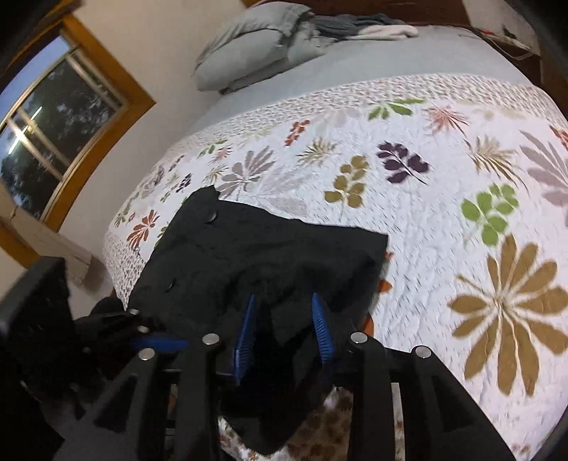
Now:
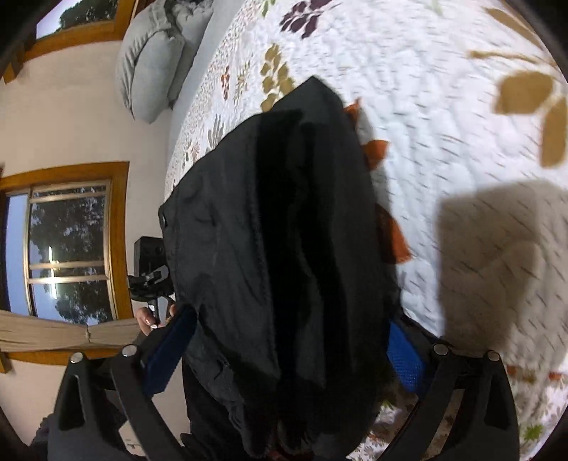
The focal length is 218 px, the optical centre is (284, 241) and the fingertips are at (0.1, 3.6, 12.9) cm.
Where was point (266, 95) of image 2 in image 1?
[334, 189]
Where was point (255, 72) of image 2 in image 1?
[335, 162]
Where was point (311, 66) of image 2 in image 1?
[380, 205]
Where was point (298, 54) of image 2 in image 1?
[377, 187]
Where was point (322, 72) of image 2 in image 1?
[383, 217]
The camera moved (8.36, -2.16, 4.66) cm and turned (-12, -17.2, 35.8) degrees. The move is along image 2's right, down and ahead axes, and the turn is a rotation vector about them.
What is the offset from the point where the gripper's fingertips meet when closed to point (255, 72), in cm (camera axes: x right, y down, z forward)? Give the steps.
Same point in image 1: (335, 162)
Lens distortion: too large to triangulate
Depth: about 19.5 cm
Right of the camera: about -3.3 cm
Down from the camera: about -19.5 cm
Offset = (right, down, depth) - fingertips = (-3.3, -19.5, 19.5) - (0.1, 3.6, 12.9) = (-3.4, -23.1, 6.6) cm
If I closed now, would that point be between the fingertips? no
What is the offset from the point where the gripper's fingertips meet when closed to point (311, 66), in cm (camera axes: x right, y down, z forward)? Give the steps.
Same point in image 1: (380, 205)
Lens distortion: noticeable, but triangulation still works here
Corrected for the turn = (380, 205) rotated by (12, 17.2, -35.8) degrees = (412, 57)
Parallax in x = 412 - 311 = 101 px
Pixels from centre = 412 - 284 = 128 px
Depth = (focal length * move right - pixels from centre * move ahead) / parallax = (218 * 8.36 - 128 * 4.66) / 101 = (1822.48 - 596.48) / 101 = 1226 / 101 = 12.1 cm
Right of the camera: about 2.0 cm
Down from the camera: about -12.9 cm
Offset = (right, down, depth) - fingertips = (2.0, -12.9, 12.1) - (0.1, 3.6, 12.9) = (1.9, -16.5, -0.8) cm
If I closed now, would that point be between the fingertips? no
